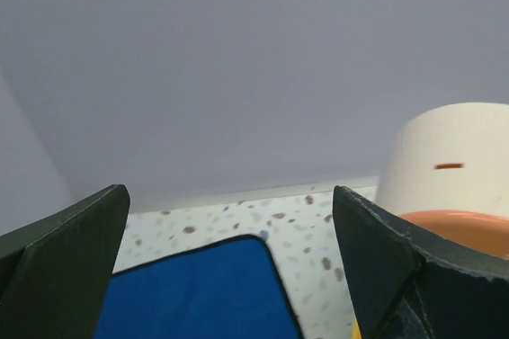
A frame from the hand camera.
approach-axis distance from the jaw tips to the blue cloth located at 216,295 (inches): 3.0
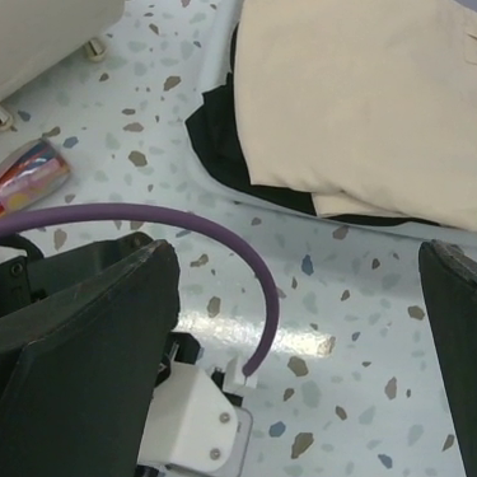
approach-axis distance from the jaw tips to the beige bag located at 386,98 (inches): 9.6
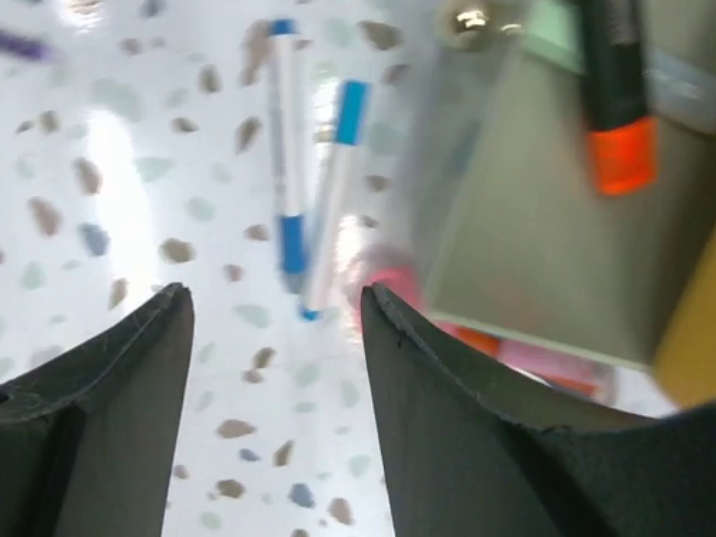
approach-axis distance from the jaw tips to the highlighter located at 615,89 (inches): 4.3
